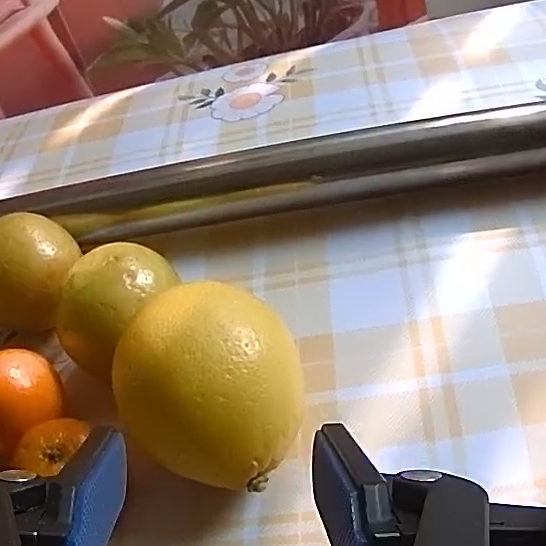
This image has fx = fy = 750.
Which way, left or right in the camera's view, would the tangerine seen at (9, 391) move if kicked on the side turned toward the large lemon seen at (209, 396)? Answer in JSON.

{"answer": "left"}

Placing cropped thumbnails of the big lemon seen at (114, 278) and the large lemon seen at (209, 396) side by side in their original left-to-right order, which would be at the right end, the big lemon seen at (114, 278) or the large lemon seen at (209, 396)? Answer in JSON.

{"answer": "the large lemon"}

